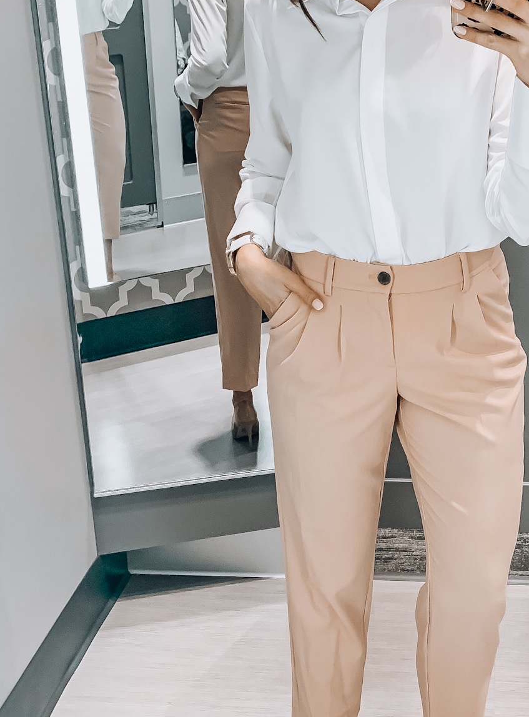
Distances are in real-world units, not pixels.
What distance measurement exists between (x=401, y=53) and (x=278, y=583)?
3.63 ft

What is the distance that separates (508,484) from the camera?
1.10 m

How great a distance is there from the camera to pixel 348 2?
3.28ft

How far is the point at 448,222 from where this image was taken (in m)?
1.01

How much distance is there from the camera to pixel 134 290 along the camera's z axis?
5.17 ft

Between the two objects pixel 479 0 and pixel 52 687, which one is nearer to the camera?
pixel 479 0

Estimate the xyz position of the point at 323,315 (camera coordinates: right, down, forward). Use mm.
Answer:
(63, -46, 1064)

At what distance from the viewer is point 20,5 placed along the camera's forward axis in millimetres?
1400

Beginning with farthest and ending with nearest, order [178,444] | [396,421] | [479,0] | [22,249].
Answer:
[178,444] → [22,249] → [396,421] → [479,0]

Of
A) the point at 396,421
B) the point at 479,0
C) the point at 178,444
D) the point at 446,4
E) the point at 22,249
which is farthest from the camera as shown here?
the point at 178,444

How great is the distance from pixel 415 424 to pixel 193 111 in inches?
25.4

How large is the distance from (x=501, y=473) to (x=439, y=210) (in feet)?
0.98

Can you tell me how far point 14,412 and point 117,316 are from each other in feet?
0.81

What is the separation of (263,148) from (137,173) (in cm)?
41

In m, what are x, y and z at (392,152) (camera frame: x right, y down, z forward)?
(0.13, -0.21, 0.99)

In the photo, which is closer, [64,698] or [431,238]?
[431,238]

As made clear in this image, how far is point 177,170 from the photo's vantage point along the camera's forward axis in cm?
151

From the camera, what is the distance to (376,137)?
993 mm

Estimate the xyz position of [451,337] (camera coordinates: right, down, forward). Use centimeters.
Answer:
(20, -2, 105)

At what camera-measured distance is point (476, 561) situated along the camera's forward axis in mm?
1092

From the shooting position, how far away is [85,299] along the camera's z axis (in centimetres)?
159

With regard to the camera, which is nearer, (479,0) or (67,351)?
(479,0)

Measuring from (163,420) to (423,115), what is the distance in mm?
856
